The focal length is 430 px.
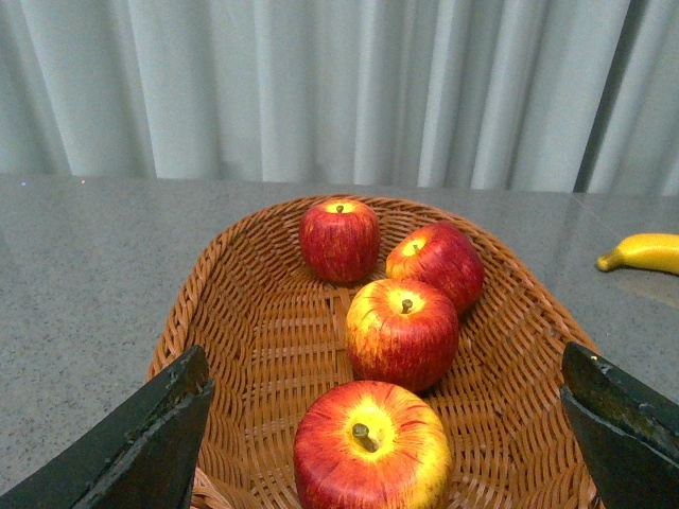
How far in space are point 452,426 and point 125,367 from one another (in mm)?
229

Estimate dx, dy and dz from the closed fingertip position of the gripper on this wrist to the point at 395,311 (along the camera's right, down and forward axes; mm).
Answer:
(24, 8, 146)

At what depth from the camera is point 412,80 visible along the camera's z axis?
61.0 centimetres

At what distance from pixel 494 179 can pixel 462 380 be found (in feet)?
1.489

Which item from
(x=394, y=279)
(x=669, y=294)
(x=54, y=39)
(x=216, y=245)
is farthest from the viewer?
(x=54, y=39)

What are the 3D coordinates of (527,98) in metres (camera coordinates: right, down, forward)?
(0.280, -0.241, 0.622)

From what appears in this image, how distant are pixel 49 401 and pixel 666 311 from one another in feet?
1.650

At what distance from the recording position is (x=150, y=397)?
0.078 m

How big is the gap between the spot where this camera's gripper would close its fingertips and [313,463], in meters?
0.093

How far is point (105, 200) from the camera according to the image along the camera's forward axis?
0.577m

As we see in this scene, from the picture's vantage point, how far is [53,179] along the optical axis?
653 mm

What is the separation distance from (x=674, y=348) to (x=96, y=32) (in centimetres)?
76.2

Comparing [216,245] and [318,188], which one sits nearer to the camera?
[216,245]

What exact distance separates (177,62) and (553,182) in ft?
1.905

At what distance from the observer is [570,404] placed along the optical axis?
0.093m

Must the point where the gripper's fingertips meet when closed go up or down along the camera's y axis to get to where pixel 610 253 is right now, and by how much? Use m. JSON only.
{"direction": "up", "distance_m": 0.029}

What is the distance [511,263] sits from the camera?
31.7 centimetres

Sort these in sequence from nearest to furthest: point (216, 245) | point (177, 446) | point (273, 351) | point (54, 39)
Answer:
point (177, 446), point (273, 351), point (216, 245), point (54, 39)

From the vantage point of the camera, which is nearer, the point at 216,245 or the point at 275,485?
the point at 275,485

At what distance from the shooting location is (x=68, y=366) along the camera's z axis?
303 mm

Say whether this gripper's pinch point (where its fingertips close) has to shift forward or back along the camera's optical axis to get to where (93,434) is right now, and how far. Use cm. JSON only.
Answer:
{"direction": "back", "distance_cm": 3.3}

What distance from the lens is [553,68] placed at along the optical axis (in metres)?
0.595

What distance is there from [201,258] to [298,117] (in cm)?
36.5

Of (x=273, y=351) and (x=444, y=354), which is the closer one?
(x=444, y=354)

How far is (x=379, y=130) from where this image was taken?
2.048ft

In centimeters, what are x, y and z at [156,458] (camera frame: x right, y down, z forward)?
(-3.2, 3.5, 7.3)

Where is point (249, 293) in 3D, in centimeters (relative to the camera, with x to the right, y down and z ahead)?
(-7.3, 2.7, 34.9)
